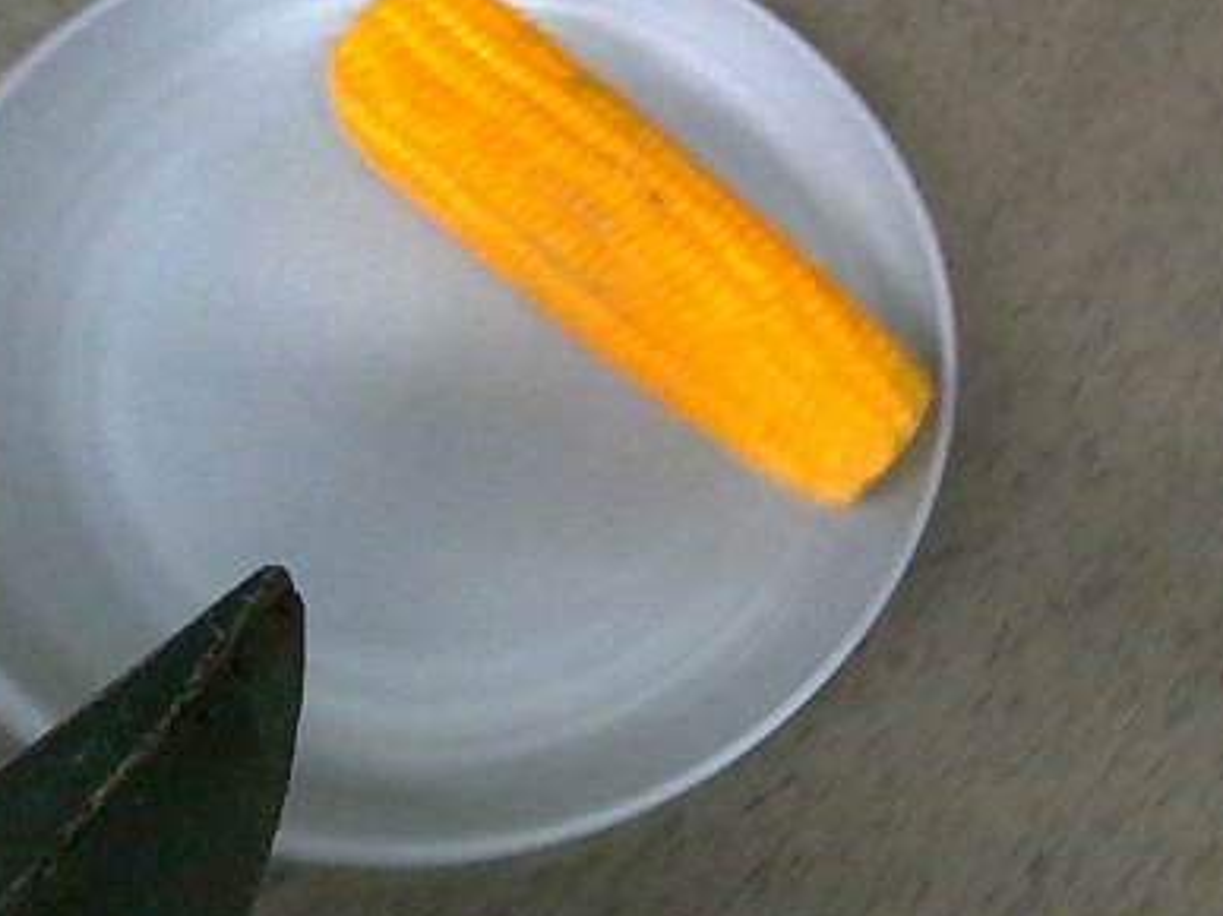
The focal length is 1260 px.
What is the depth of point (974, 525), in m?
0.30
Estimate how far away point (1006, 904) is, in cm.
25.6
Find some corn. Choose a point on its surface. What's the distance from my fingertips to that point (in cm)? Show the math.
Where the fingertips would meet: at (813, 597), depth ≈ 10.0 cm
Corn: at (456, 96), depth ≈ 27.1 cm
Ahead = object depth − fingertip depth = 27.1 − 10.0 = 17.1 cm
Right of the fingertips ≈ -6.3 cm
Down from the fingertips ≈ -7.0 cm
Total distance = √(ahead² + right² + down²) = √(17.1² + (-6.3)² + (-7.0)²) = 19.5 cm
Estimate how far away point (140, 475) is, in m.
0.27
